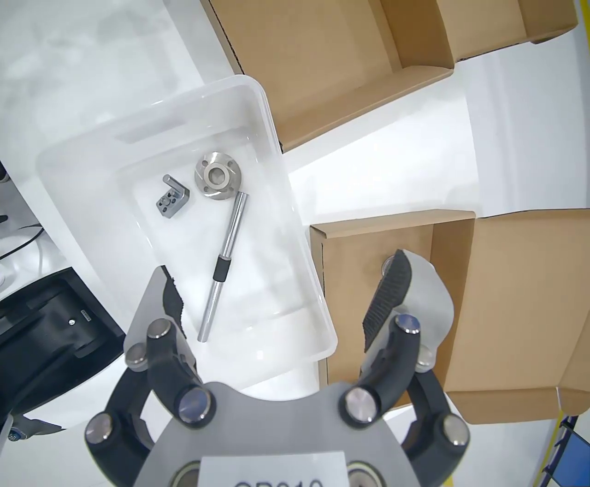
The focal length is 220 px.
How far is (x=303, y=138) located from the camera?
216 millimetres

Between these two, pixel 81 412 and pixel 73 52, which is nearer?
pixel 73 52

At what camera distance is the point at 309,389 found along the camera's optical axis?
0.404 metres

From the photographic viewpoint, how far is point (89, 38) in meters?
0.218

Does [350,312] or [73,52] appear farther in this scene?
[350,312]

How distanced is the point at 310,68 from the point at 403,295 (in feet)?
0.976

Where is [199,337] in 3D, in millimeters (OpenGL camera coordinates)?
(-133, -148, -334)

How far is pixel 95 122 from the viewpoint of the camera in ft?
0.799

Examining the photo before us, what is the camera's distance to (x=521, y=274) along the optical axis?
28.6cm

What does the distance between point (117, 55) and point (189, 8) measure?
0.097m

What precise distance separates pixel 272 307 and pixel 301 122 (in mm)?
263

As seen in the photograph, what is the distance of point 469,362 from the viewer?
1.109 ft

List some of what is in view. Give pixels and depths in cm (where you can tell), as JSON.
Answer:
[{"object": "thin rod", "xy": [224, 268], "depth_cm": 30.3}, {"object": "clear tray", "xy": [270, 209]}]

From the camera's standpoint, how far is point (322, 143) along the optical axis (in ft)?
0.962

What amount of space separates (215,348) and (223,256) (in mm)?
158

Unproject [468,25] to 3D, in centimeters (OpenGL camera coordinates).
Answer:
(22.1, 26.2, -23.0)

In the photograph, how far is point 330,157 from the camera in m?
0.300

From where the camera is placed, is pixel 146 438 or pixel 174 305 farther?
pixel 174 305
